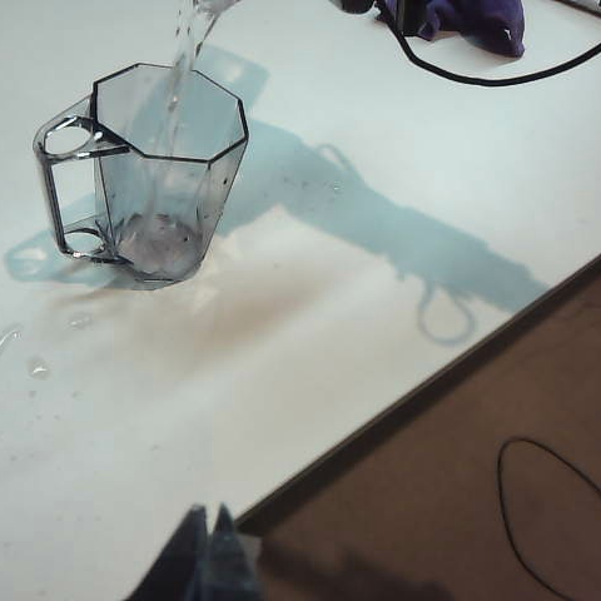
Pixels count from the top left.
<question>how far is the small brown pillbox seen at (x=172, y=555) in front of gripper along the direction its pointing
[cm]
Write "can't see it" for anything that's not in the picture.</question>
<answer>can't see it</answer>
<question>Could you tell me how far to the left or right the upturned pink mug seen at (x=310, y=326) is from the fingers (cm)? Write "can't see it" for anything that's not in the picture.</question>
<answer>can't see it</answer>
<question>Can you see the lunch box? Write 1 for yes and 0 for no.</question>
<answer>0</answer>
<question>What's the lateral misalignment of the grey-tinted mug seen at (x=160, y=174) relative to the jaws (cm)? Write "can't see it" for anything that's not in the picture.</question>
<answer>4.5 cm to the left</answer>
